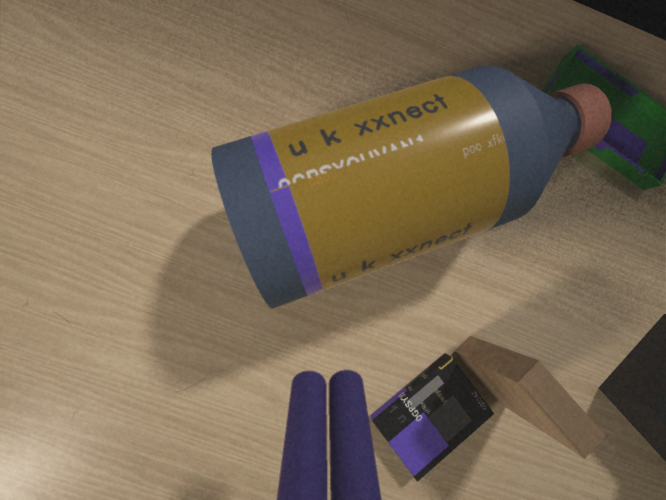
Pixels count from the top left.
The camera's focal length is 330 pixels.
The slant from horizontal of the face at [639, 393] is 90°.
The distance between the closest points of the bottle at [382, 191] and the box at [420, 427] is 5.9 centimetres.
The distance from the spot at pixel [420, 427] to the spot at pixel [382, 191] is 12.2 centimetres.
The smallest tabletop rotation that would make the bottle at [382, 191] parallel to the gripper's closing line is 19°.
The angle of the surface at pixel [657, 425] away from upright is 0°.
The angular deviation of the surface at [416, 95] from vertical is 50°.
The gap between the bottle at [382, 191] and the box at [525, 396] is 5.2 centimetres.
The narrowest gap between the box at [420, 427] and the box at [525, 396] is 0.5 centimetres.
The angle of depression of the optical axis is 83°.
